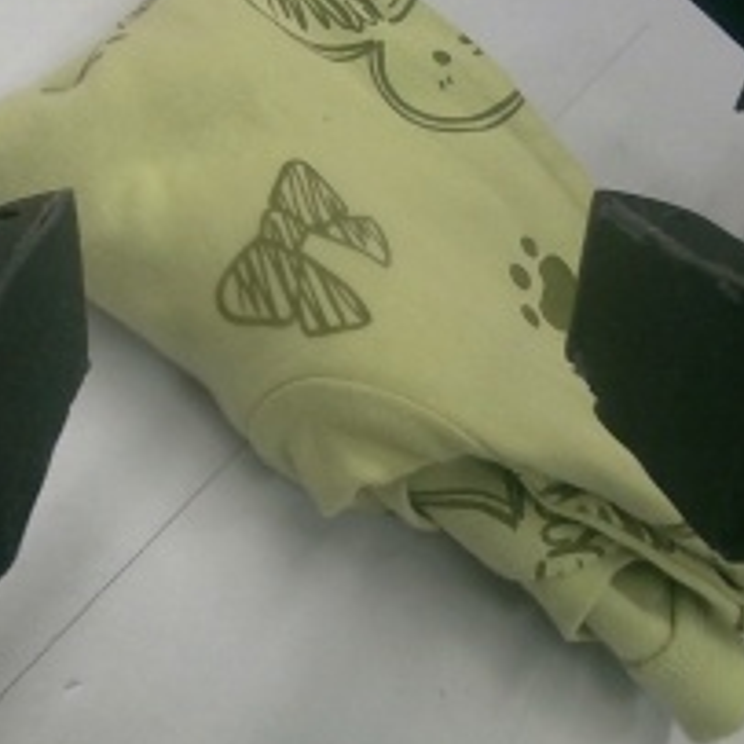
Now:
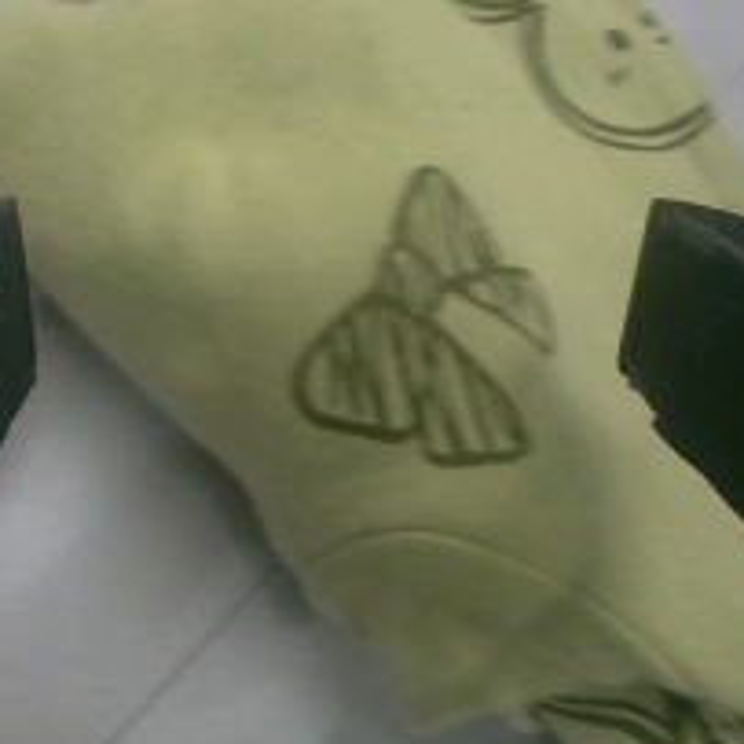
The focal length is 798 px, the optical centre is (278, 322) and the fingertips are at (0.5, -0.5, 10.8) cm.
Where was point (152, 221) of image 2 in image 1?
[118, 216]
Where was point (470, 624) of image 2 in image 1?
[346, 432]
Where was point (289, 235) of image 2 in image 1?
[204, 213]
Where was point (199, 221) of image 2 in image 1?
[147, 212]
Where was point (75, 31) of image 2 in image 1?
[58, 109]
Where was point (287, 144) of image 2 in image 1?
[199, 159]
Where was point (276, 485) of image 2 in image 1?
[218, 370]
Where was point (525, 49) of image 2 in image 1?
[374, 74]
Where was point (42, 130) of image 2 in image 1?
[46, 172]
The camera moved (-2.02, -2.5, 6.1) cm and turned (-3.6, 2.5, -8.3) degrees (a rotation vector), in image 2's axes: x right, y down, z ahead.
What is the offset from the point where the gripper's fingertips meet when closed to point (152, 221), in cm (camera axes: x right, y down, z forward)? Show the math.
Same point in image 1: (118, 216)
Lens distortion: small
Without the rotation = (118, 216) rotated by (3.6, -2.5, 8.3) degrees = (101, 138)
Disparity in y = 138 - 221 = -83 px
Pixels from centre = 138 - 322 = -184 px
Depth = (focal length · move down - pixels from centre · move ahead) / disparity = (798 · (-2.5) - (-184) · 6.1) / (-83) = (-1995 - (-1122.4)) / (-83) = -872.6 / (-83) = 10.5 cm
Right of the camera = (x - centre x) · depth / focal length = (152 - 278) · 10.5 / 798 = -1.7 cm
Down from the camera = (y - centre y) · depth / focal length = (221 - 322) · 10.5 / 798 = -1.3 cm
Offset = (right, down, depth) - fingertips = (-1.7, -1.3, 10.5) - (0.5, -0.5, 10.8) = (-2.2, -0.8, -0.3) cm
If I closed now, would that point be between the fingertips? maybe
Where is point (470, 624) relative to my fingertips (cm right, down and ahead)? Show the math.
Same point in image 1: (346, 432)
Lens distortion: small
Without the rotation = (346, 432) rotated by (3.6, -2.5, 8.3) degrees = (298, 387)
Disparity in y = 387 - 624 = -237 px
Pixels from centre = 387 - 322 = 65 px
Depth = (focal length · move down - pixels from centre · move ahead) / disparity = (798 · (-2.5) - 65 · 6.1) / (-237) = (-1995 - 396.5) / (-237) = -2391.5 / (-237) = 10.1 cm
Right of the camera = (x - centre x) · depth / focal length = (470 - 278) · 10.1 / 798 = 2.4 cm
Down from the camera = (y - centre y) · depth / focal length = (624 - 322) · 10.1 / 798 = 3.8 cm
Offset = (right, down, depth) - fingertips = (2.4, 3.8, 10.1) - (0.5, -0.5, 10.8) = (1.9, 4.3, -0.7) cm
If I closed now, would that point be between the fingertips? no
